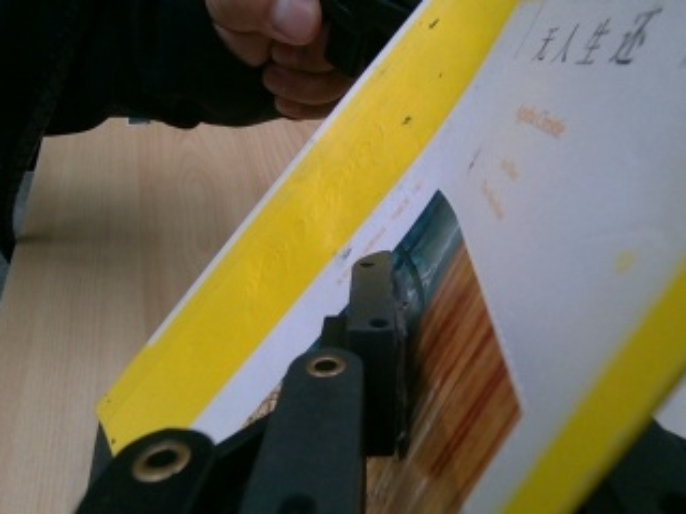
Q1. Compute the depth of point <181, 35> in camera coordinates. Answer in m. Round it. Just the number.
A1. 0.24

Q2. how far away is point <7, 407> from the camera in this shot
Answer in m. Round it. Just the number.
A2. 0.26

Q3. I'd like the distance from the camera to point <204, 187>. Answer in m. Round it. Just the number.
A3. 0.42

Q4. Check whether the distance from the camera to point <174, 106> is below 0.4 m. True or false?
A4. True

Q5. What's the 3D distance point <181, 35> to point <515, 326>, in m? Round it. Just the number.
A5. 0.24

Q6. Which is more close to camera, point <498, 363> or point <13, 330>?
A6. point <498, 363>

